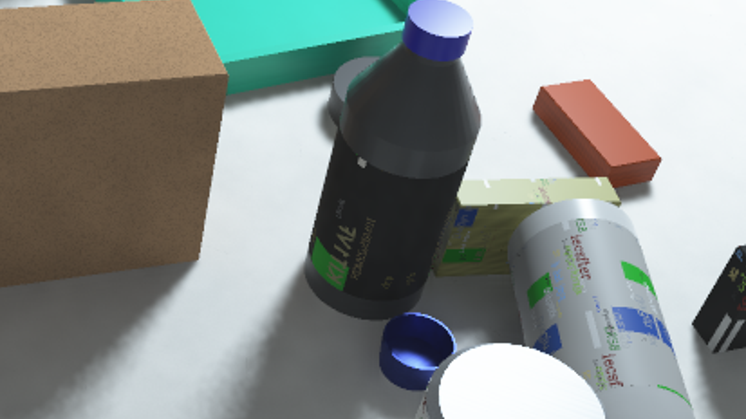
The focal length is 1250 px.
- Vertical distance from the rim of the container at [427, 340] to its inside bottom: 0.6 inches
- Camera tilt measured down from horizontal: 41°
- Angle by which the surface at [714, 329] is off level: 90°
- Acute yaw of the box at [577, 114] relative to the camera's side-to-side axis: 63°
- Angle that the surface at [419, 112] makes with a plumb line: 31°
